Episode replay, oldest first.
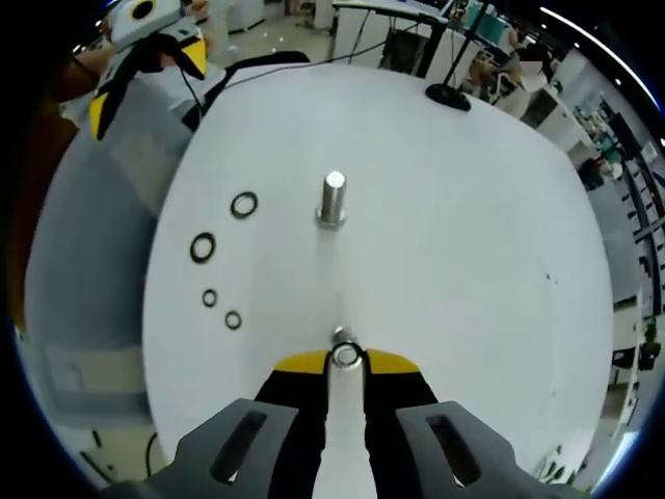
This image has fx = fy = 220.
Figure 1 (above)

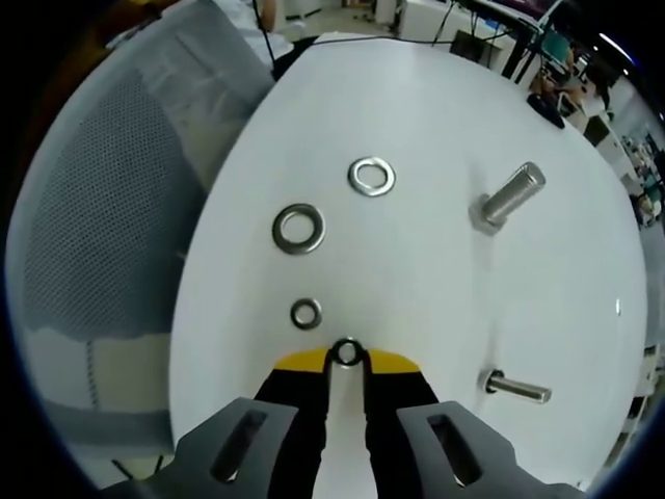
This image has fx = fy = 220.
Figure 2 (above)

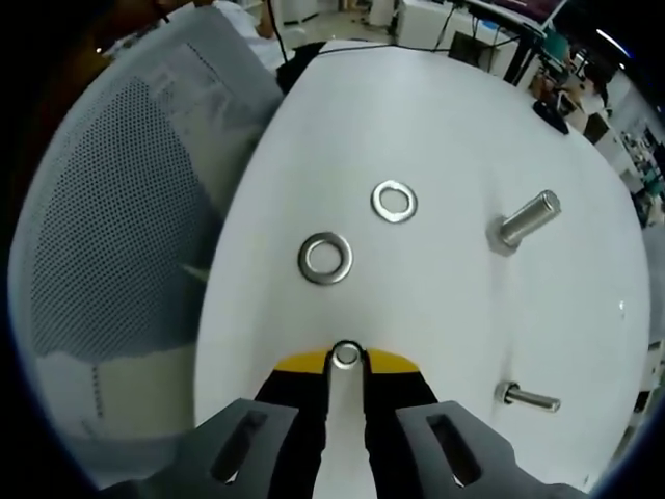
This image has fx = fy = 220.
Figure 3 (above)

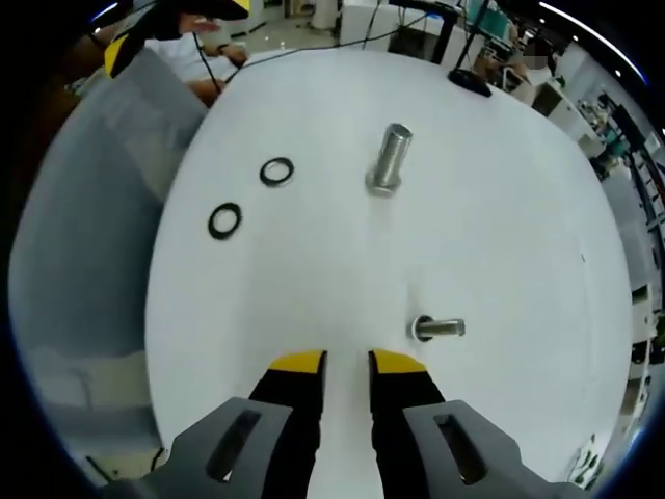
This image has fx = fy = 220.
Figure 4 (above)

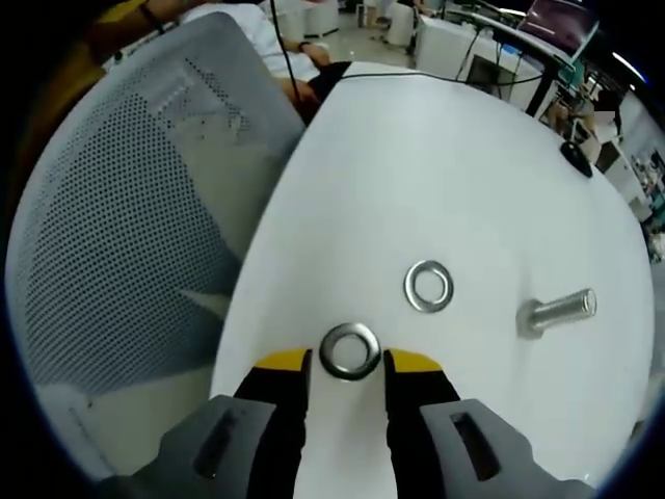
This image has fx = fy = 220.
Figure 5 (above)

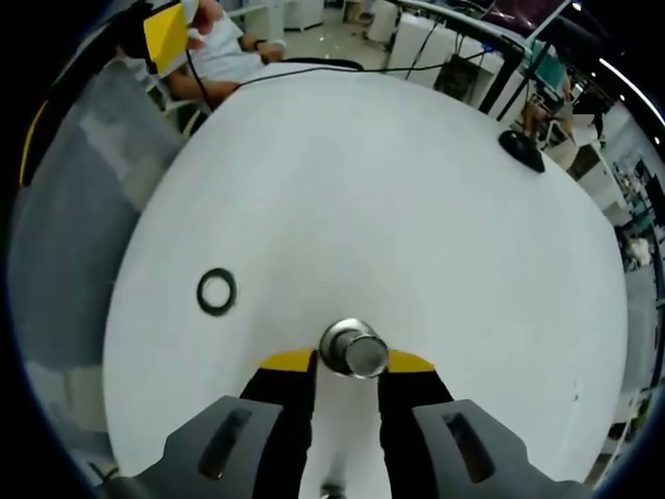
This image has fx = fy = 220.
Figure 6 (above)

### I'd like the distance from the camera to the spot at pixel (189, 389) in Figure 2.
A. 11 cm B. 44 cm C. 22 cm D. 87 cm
A

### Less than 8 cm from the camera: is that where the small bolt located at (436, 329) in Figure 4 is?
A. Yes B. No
B

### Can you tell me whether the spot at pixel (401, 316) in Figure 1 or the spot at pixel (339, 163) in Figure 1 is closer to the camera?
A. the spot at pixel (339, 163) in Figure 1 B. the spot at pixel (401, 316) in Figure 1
B

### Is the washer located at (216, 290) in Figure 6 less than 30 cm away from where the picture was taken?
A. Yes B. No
A

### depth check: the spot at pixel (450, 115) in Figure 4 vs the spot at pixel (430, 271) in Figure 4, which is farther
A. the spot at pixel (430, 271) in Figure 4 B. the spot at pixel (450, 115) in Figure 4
B

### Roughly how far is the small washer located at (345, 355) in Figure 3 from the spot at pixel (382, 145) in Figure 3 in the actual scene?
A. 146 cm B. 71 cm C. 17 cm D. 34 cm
C

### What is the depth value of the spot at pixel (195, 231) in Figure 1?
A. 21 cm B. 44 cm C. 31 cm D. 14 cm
A

